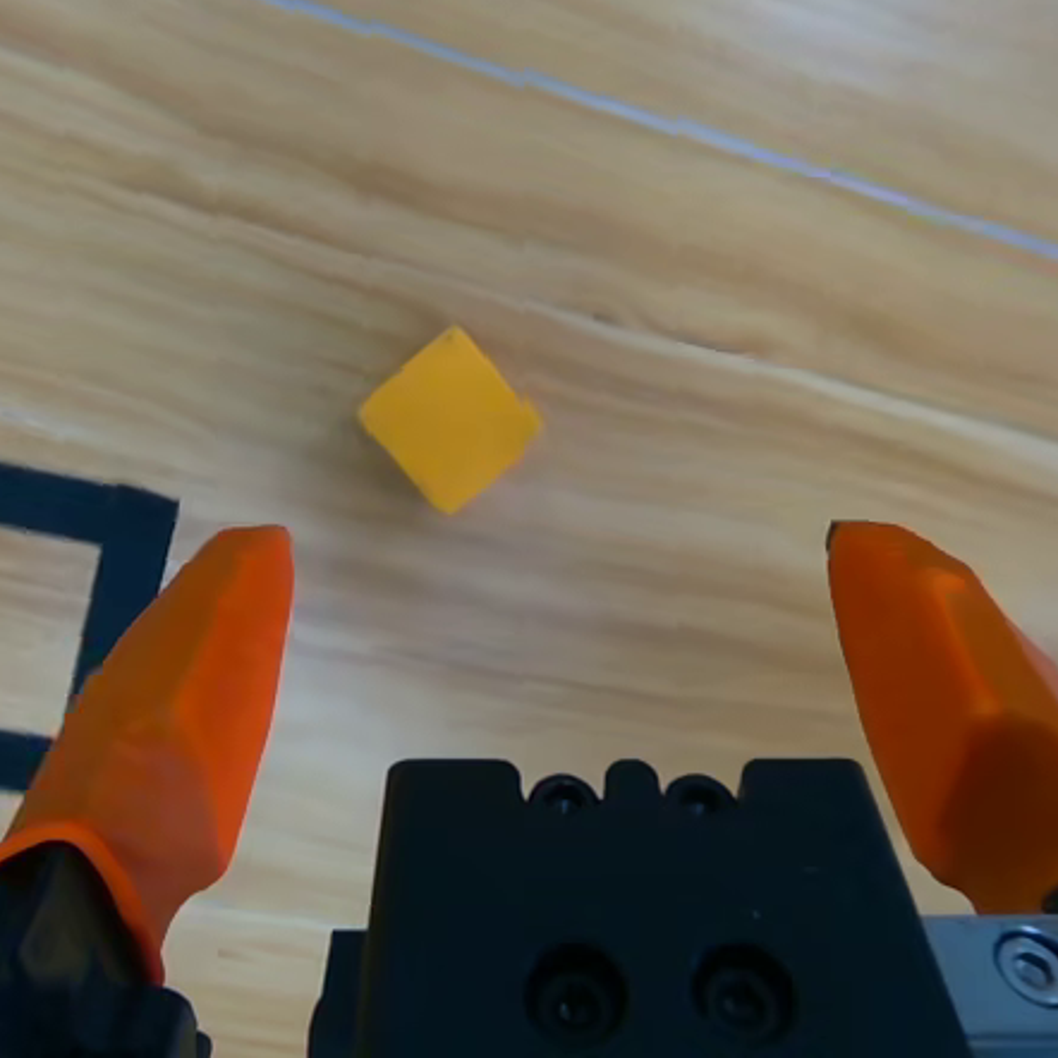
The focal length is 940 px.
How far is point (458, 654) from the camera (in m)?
0.311
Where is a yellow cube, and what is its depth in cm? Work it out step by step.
Pixel: (446, 417)
Endpoints: (404, 367), (499, 475)
Size in pixels = √((499 − 404)² + (475 − 367)²) = 144 px
Actual size ≈ 4.0 cm
Depth = focal length × actual size / size in pixels = 940 × 4.0 / 144 = 26.1 cm
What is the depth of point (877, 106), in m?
0.314
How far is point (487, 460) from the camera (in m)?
0.265
